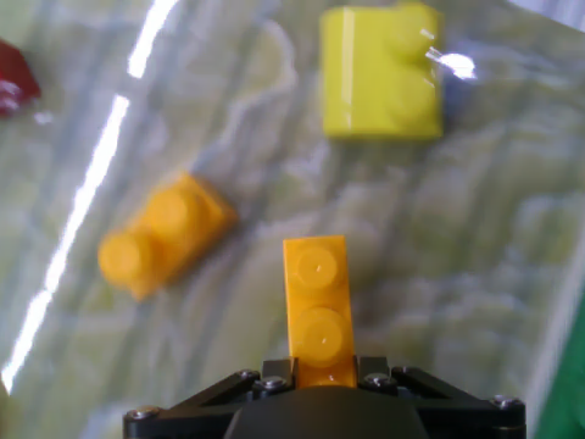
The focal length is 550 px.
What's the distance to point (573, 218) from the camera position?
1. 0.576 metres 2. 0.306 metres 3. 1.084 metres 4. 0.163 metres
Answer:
2. 0.306 metres
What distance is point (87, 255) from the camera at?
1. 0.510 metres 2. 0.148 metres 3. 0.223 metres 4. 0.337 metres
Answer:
4. 0.337 metres
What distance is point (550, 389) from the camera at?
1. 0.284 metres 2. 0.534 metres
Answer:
1. 0.284 metres
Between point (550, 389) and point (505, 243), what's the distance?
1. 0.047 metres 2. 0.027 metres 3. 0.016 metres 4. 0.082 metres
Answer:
4. 0.082 metres
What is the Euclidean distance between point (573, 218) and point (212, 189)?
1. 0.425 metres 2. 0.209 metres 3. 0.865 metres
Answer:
2. 0.209 metres
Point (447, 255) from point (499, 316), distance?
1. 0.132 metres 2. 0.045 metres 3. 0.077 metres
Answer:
2. 0.045 metres
